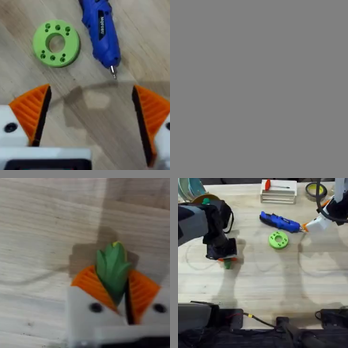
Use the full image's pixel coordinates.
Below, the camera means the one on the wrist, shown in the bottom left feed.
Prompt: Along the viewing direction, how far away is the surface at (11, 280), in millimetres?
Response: 212

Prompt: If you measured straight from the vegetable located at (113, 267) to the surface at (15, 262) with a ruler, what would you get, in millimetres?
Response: 113

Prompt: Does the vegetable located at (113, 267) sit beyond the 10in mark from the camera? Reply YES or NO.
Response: NO.

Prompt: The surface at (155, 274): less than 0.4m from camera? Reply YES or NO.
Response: YES.

